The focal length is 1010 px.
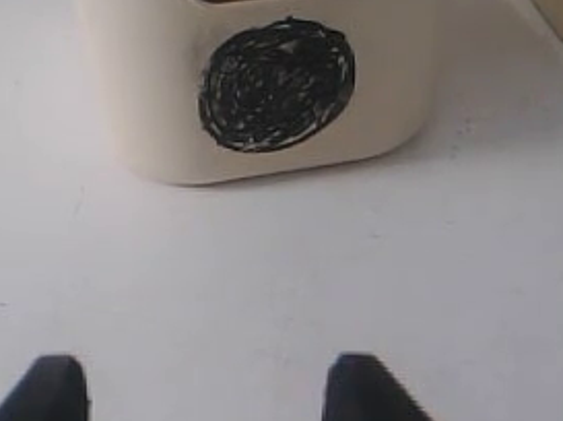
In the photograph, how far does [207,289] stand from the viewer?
44.1 cm

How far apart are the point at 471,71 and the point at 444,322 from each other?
21.2cm

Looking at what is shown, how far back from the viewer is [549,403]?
0.386 meters

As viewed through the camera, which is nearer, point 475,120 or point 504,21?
point 475,120

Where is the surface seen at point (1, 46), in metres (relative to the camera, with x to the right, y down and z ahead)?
(-0.179, -0.105, 0.633)

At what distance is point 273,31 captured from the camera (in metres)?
0.449

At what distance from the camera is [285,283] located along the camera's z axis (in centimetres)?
44.4

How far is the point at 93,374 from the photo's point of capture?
0.400m

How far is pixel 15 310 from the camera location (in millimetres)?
433

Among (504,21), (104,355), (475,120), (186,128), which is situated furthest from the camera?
(504,21)

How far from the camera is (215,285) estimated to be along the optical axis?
443 mm

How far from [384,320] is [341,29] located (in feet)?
0.434

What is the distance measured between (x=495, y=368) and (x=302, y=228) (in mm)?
117

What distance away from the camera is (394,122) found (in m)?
0.504

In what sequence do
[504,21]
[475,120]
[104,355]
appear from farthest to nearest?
[504,21], [475,120], [104,355]

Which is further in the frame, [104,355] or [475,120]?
[475,120]

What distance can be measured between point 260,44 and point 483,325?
15.3cm

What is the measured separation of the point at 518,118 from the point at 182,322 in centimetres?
22.7

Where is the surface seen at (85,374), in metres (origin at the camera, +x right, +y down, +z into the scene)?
(-0.077, 0.064, 0.398)

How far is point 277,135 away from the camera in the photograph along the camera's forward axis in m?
0.485

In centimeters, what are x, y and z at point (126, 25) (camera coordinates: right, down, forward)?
(-6.8, -8.2, 44.1)
